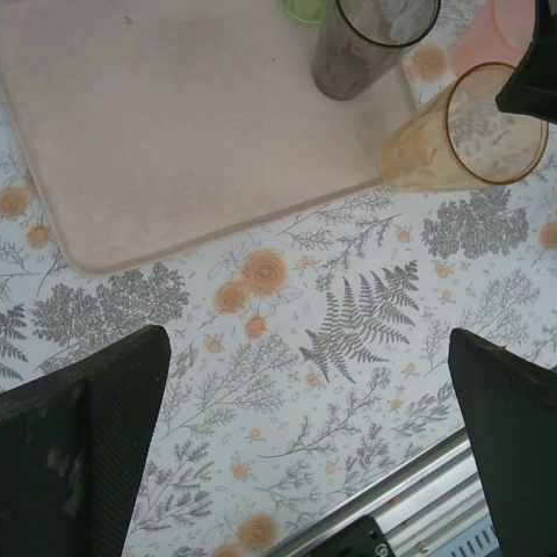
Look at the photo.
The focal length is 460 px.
After a 0.6 m push forward along its pointing axis, is the end effector still shy of the pale pink tray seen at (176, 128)? Write 1 for yes and 0 for no.
0
To grab the pale pink tray, do I steer left or right?
left
